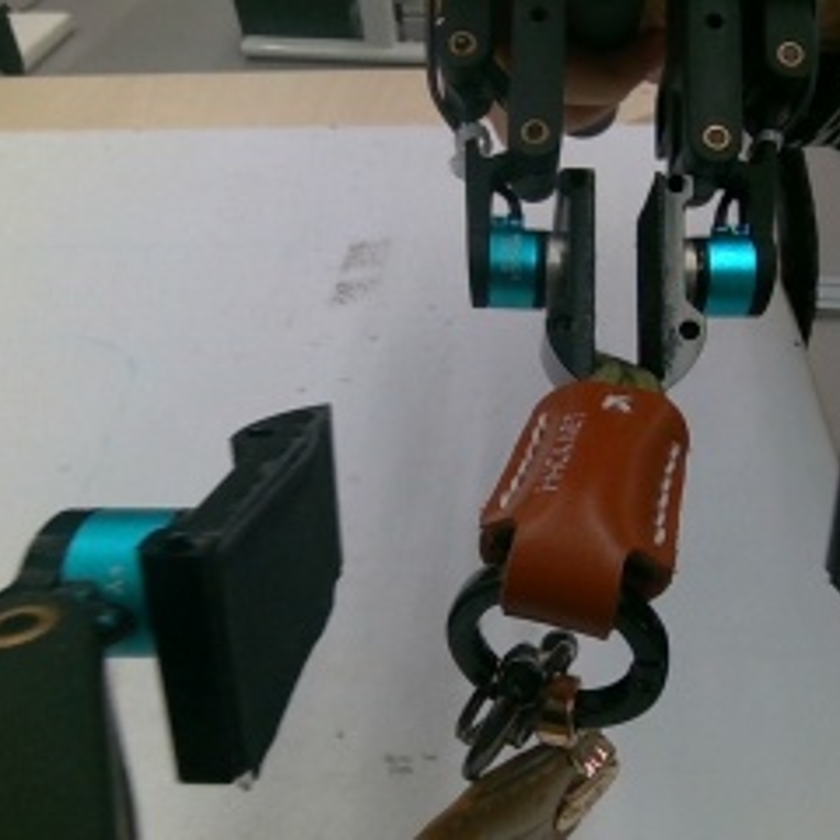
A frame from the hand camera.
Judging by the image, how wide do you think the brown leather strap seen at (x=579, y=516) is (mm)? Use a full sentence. For the brown leather strap seen at (x=579, y=516), the width is 24 millimeters.
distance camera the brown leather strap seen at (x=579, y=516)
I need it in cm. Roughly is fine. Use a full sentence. Measured from the camera, the brown leather strap seen at (x=579, y=516) is 9 centimeters away.
